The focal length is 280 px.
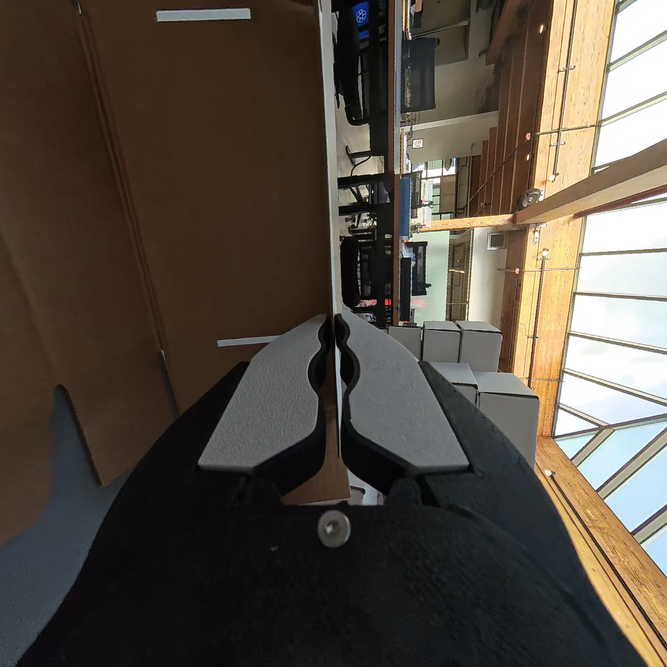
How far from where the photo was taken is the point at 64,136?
114mm

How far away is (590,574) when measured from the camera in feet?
11.87

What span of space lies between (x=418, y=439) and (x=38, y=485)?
14.4 cm

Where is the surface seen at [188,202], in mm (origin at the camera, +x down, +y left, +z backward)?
(-63, 69, -134)

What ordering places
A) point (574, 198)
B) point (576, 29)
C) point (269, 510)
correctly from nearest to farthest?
point (269, 510) → point (574, 198) → point (576, 29)

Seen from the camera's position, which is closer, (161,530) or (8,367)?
(161,530)

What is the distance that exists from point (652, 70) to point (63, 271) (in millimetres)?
7753

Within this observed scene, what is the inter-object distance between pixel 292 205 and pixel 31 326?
0.375 ft

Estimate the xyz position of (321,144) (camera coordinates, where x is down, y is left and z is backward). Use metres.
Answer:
(-0.086, 0.006, -0.127)

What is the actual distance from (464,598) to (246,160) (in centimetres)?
15.9

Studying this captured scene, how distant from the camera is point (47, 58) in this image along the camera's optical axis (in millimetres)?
108

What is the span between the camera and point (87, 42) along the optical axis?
118 mm

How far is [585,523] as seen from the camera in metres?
4.24

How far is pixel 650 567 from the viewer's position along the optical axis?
361.9 cm

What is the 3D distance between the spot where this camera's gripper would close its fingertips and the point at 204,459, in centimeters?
9.3

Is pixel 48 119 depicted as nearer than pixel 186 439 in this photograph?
No

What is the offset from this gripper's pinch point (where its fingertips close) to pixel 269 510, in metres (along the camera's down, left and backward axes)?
(0.041, 0.012, 0.092)

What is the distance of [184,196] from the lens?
13.3 cm

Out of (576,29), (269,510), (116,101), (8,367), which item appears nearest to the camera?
(269,510)

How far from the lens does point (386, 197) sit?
2.58 meters

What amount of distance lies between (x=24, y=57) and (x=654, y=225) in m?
7.09

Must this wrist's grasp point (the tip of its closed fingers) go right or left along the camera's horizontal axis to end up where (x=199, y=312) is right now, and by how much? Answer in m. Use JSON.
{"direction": "left", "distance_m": 0.072}

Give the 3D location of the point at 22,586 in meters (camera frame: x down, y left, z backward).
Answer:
(0.094, 0.116, -0.104)

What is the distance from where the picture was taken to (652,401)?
4.73 m

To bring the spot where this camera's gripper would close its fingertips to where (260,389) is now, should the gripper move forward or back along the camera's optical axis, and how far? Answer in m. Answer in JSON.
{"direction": "back", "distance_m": 0.061}

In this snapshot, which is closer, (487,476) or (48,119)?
(487,476)

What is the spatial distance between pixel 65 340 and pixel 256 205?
3.91 inches
